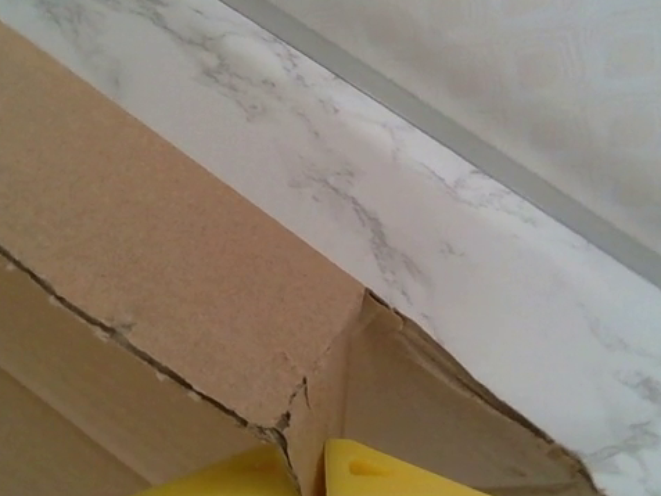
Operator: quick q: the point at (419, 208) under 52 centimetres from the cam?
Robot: yes
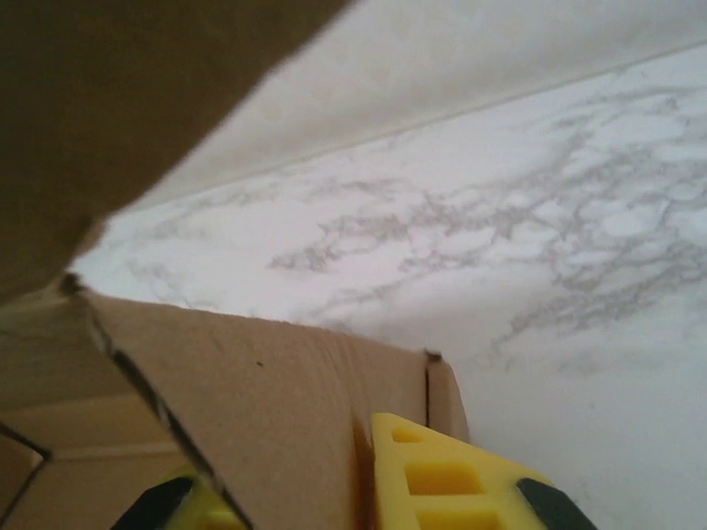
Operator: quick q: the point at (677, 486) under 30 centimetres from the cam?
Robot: yes
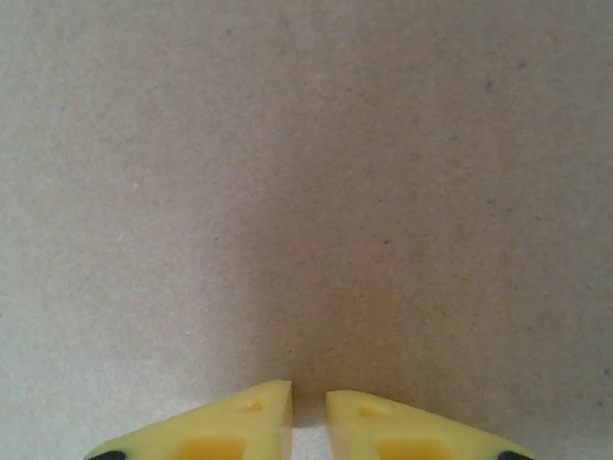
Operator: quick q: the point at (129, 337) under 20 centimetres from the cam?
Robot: yes
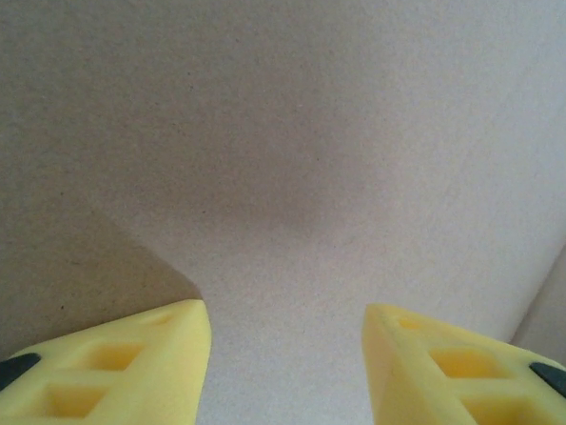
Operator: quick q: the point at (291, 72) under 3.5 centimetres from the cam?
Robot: no
